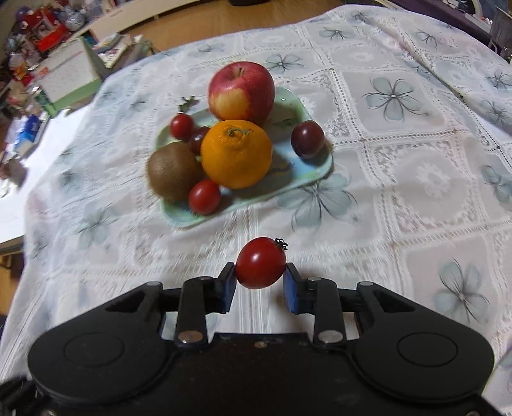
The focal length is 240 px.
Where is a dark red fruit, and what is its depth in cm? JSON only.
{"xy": [260, 265], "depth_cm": 12.6}
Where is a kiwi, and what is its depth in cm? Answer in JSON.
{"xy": [175, 171], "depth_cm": 22.1}
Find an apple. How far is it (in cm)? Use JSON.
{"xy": [240, 90], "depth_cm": 21.2}
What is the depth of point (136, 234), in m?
0.236
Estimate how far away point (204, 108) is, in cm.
29.3
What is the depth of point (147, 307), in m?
0.069
